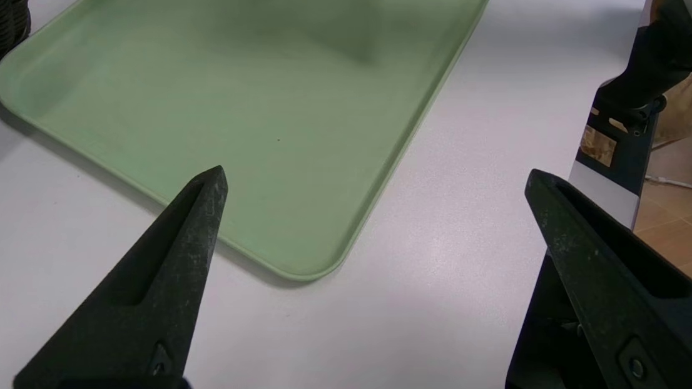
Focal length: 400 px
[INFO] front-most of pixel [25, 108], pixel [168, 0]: pixel [25, 108]
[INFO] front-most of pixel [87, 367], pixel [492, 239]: pixel [87, 367]
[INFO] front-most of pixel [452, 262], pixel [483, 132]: pixel [452, 262]
